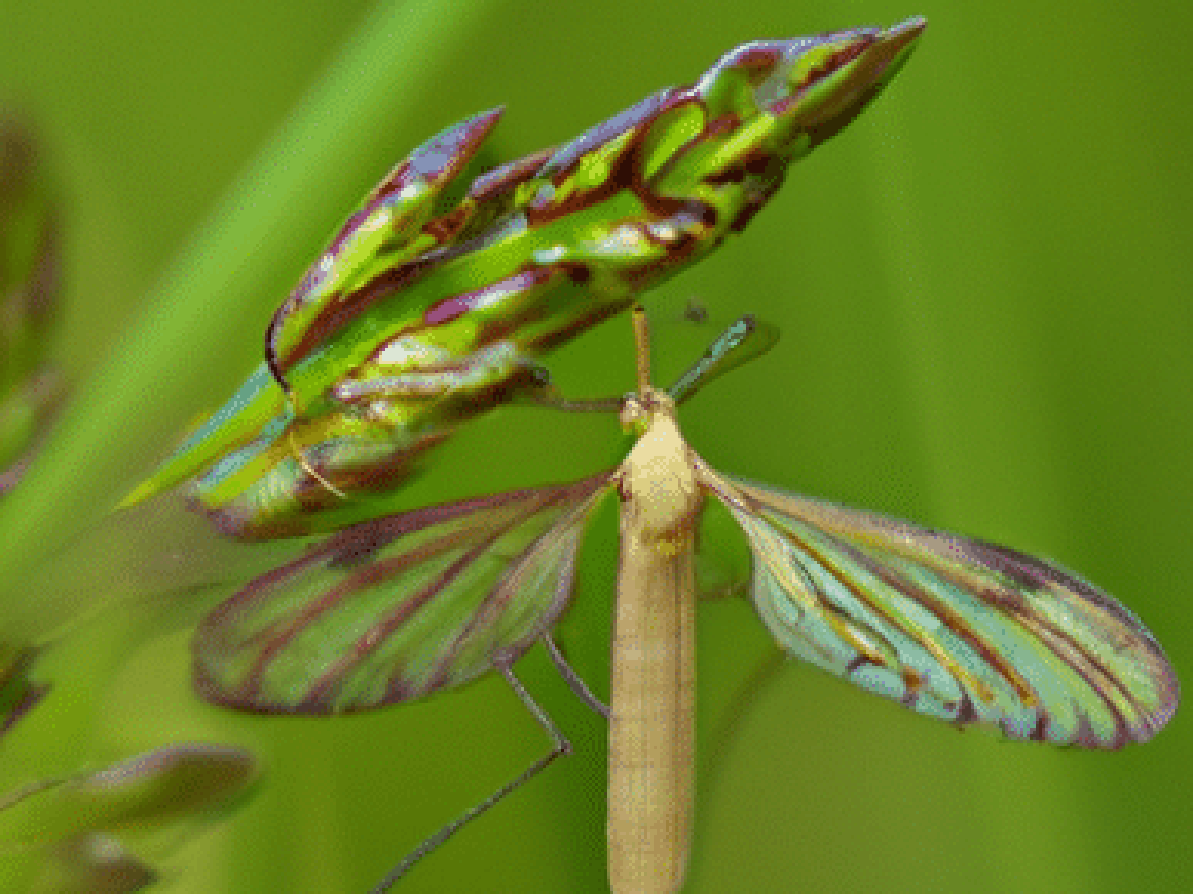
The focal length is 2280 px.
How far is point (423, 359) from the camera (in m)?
0.07
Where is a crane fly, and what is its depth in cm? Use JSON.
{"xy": [796, 587], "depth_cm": 8.4}
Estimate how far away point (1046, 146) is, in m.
0.11
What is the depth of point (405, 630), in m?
0.08
